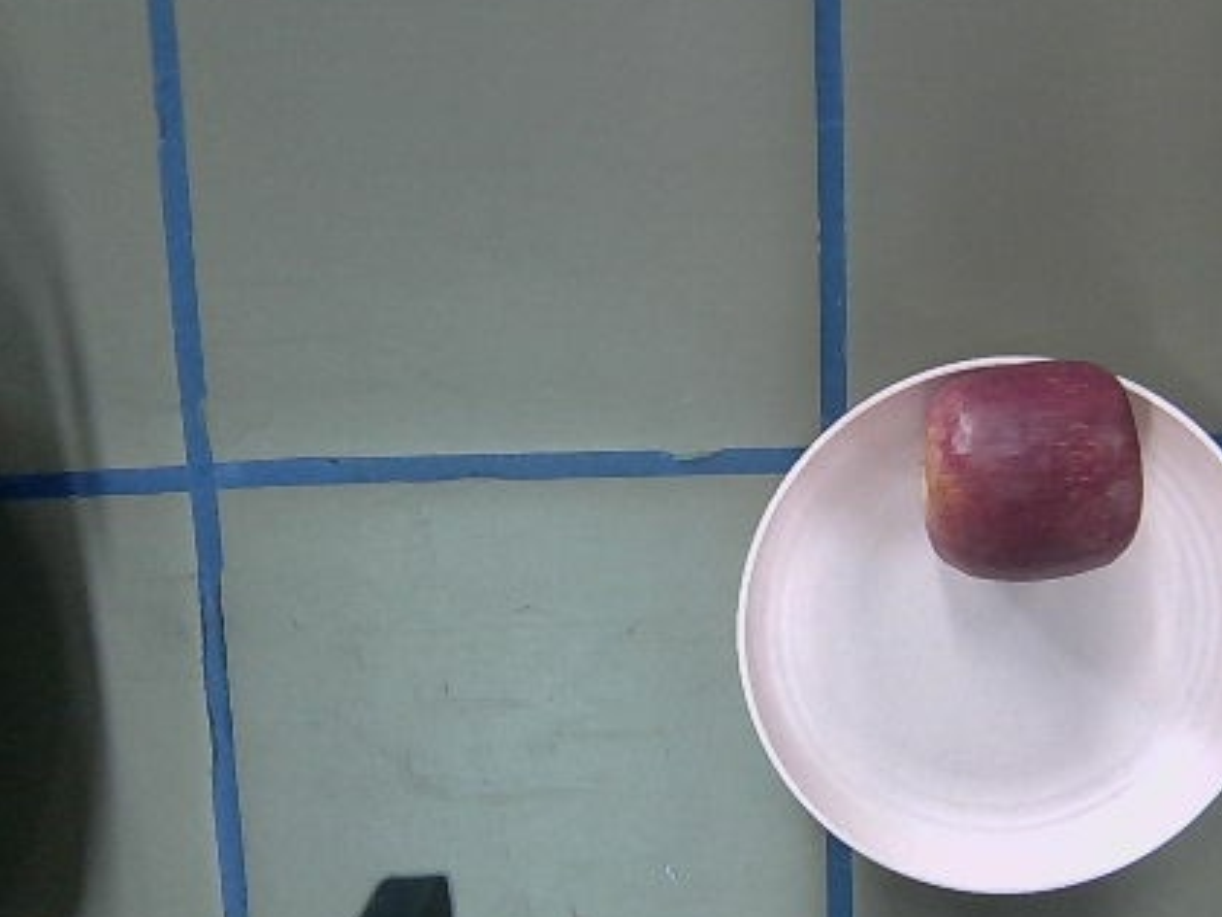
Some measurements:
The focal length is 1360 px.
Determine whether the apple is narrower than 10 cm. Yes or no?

yes

